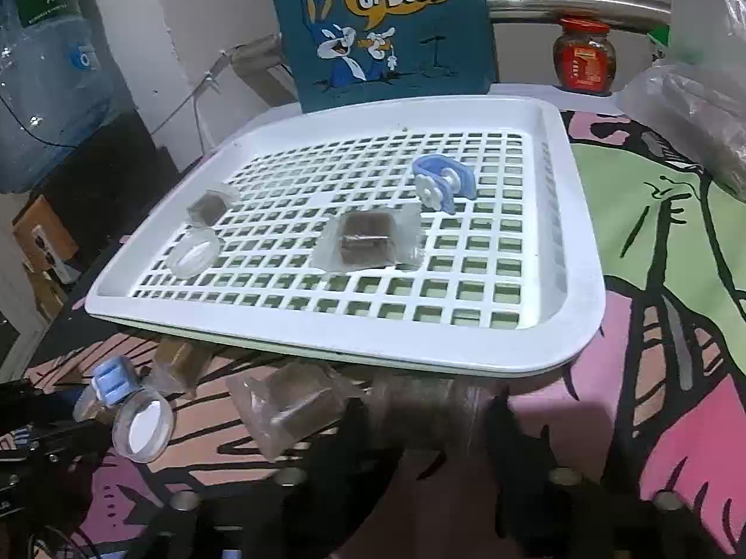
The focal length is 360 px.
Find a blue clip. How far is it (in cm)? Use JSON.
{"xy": [442, 179], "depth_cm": 18.2}
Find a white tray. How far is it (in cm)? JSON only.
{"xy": [507, 290], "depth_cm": 15.3}
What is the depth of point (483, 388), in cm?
13.1
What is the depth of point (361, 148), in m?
0.280
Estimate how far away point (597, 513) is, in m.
0.062
